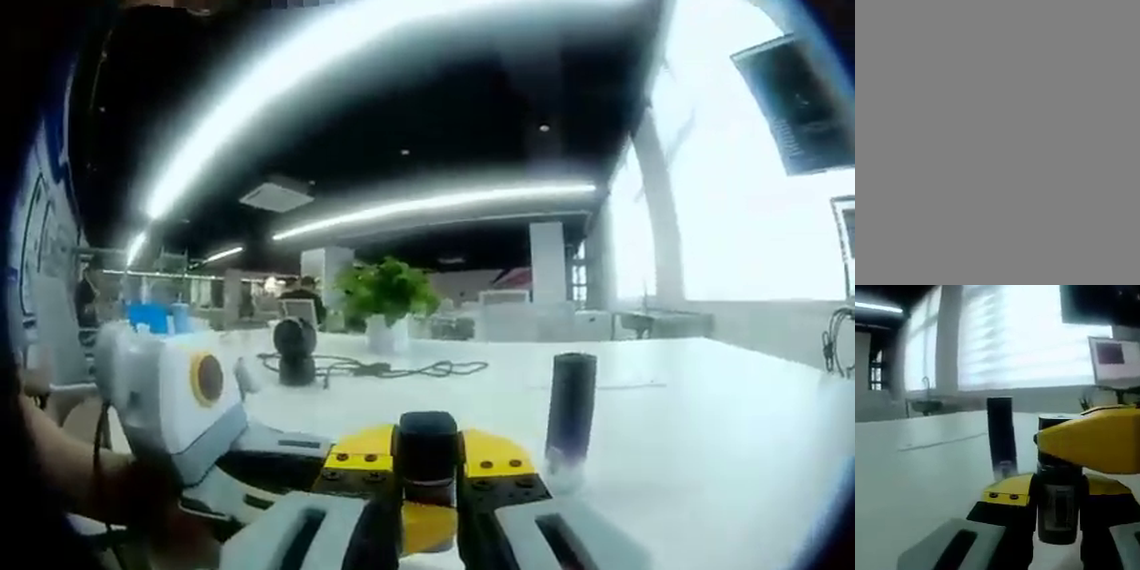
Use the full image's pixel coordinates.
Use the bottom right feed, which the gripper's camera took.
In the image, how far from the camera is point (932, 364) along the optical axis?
2776 millimetres

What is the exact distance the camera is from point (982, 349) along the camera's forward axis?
1920 mm

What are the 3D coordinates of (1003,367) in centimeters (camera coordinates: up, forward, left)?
(54.3, 175.2, -4.6)

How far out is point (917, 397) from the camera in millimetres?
3301

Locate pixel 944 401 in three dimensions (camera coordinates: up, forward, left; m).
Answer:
(0.316, 2.602, 0.718)

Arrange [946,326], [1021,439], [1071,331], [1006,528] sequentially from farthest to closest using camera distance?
1. [946,326]
2. [1071,331]
3. [1021,439]
4. [1006,528]

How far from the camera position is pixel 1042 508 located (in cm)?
10.5

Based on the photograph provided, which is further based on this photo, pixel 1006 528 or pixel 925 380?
pixel 925 380

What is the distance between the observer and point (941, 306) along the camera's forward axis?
248.1 cm

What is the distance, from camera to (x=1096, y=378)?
847mm

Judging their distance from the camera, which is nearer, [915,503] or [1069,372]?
[915,503]

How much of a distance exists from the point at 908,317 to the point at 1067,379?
379.5cm

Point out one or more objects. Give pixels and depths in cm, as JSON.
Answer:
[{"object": "small bottle", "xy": [1060, 502], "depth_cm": 9.9}]

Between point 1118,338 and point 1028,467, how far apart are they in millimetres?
947

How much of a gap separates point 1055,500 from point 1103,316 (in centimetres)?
97.8

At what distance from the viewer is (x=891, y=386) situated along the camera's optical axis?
4657 millimetres

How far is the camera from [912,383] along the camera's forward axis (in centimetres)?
340.2

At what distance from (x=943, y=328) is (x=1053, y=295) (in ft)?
5.708
